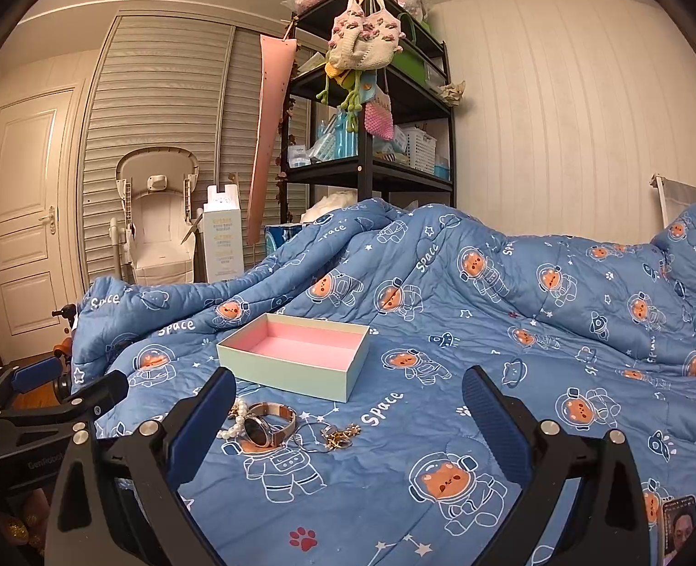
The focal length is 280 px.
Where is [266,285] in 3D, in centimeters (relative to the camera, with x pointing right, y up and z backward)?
(-16.8, -0.5, -56.8)

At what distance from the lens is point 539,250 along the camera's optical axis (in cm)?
55.2

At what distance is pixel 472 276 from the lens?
1.852 ft

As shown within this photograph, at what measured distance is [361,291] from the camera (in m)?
0.574

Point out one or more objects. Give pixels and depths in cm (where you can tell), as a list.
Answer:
- rose-gold watch (269, 425)
- white pearl bracelet (233, 428)
- phone (678, 526)
- thin chain (339, 437)
- blue astronaut quilt (486, 357): 43.3 cm

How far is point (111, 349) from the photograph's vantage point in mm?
356

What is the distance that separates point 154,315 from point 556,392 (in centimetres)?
67.1

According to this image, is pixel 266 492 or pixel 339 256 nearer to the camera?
pixel 266 492

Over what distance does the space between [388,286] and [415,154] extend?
33.53 inches

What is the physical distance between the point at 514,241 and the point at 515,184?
0.840m

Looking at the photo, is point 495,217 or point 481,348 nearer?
point 481,348

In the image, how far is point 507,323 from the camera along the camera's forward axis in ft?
1.706

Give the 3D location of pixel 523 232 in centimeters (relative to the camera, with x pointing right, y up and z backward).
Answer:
(89.7, 26.2, -122.4)

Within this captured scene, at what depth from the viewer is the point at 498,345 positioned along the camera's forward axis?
46.8 cm

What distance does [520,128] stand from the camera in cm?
109.4

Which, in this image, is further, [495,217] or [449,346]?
[495,217]

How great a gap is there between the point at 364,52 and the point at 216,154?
3.893 feet

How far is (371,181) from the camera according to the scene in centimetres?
89.1
